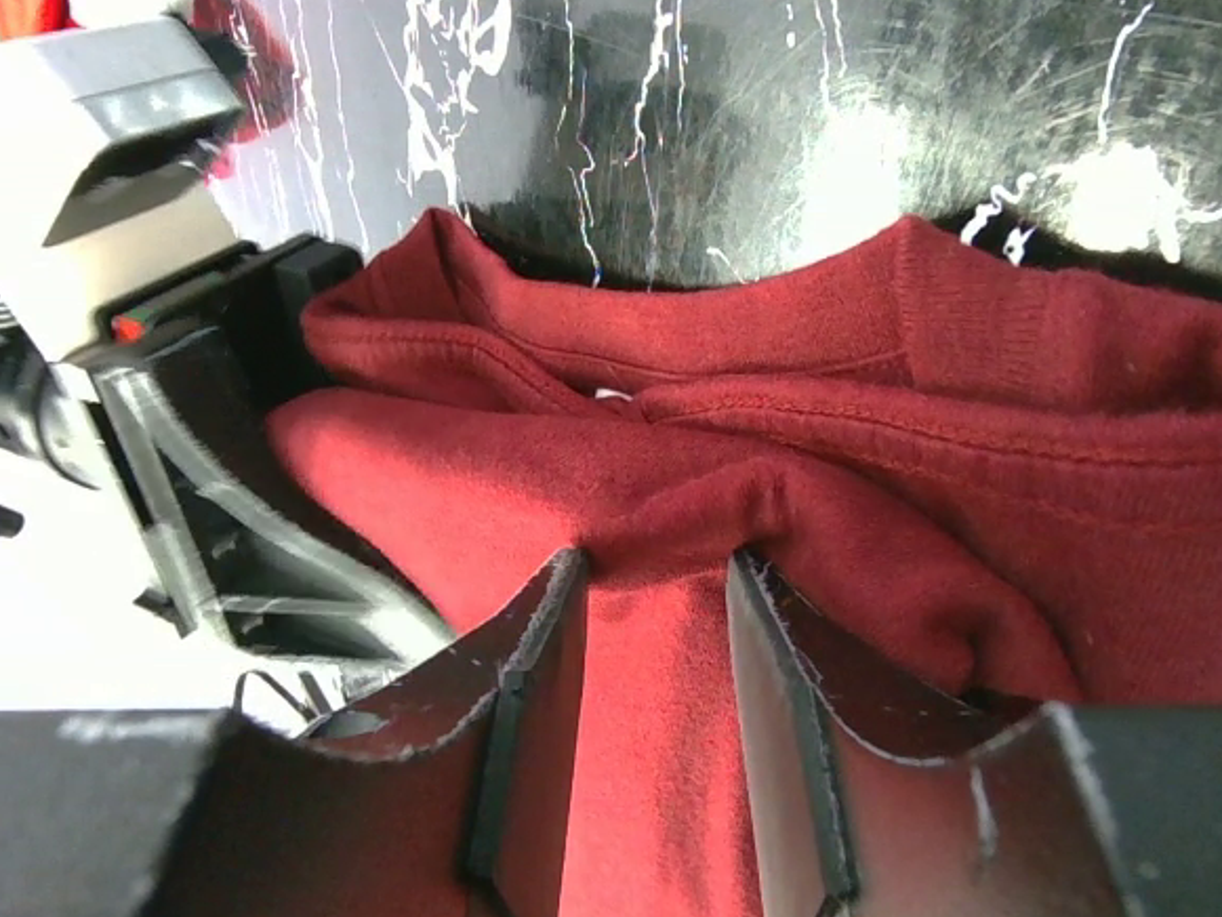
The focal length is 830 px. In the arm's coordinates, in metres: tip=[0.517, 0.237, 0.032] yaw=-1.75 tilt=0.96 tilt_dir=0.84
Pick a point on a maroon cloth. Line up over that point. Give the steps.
Maroon cloth: at (1025, 474)
Spot straight below the gripper: (657, 564)
Error right in the picture ~ 0.057 m
Error up in the picture ~ 0.034 m
Picture right, in the arm's axes = (cos(yaw), sin(yaw)) = (cos(-1.75), sin(-1.75)) = (-0.178, -0.984)
Picture up, in the arm's axes = (-sin(yaw), cos(yaw)) = (0.984, -0.178)
Move = error right * picture right + error up * picture up = 0.057 * (-0.178, -0.984) + 0.034 * (0.984, -0.178) = (0.023, -0.062) m
New position = tip + move = (0.517, 0.237) + (0.023, -0.062) = (0.540, 0.175) m
Length of the move = sqrt(0.023**2 + (-0.062)**2) = 0.066 m
Lined up to begin with (within 0.02 m)? 0.066 >= 0.02, so no
